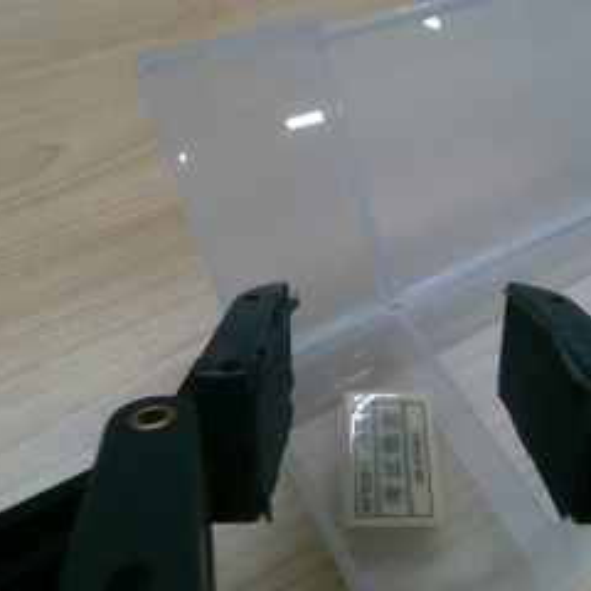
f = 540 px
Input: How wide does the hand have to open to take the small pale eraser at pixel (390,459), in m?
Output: 0.024
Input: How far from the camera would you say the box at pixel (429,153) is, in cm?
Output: 14.3
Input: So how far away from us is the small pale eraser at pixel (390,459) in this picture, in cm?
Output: 13.8
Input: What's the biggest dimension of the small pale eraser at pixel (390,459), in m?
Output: 0.034
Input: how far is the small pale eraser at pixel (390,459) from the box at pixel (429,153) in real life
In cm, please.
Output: 8.1
